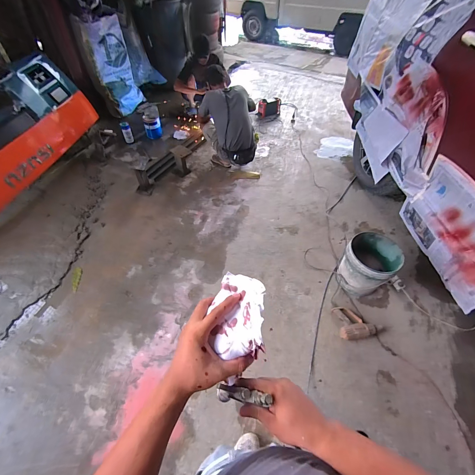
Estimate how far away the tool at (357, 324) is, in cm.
150.1
